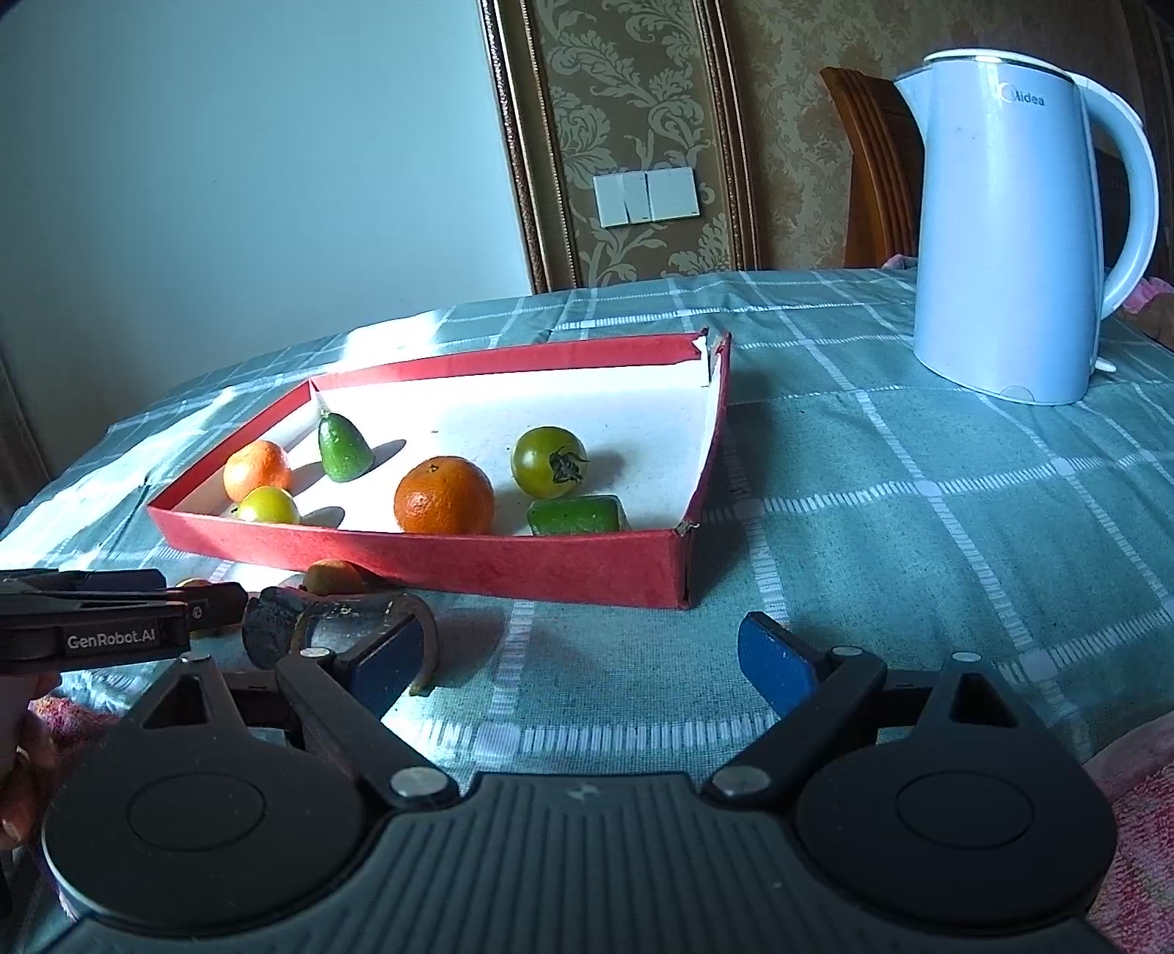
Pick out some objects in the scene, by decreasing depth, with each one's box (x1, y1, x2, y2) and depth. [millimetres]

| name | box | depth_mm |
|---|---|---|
| white wall switch | [646, 169, 677, 221] | 827 |
| white wall switch | [666, 167, 700, 217] | 821 |
| white wall switch | [620, 172, 652, 223] | 803 |
| white wall switch | [593, 174, 629, 227] | 800 |
| wooden chair | [821, 67, 924, 268] | 769 |
| red shallow box | [147, 332, 732, 608] | 312 |
| small green avocado | [317, 395, 374, 483] | 298 |
| green tomato | [237, 486, 301, 524] | 241 |
| green tomato | [511, 426, 588, 500] | 237 |
| small brown fruit | [302, 559, 365, 597] | 198 |
| cut green cucumber | [528, 495, 628, 536] | 187 |
| dark cylindrical object | [241, 587, 437, 693] | 146 |

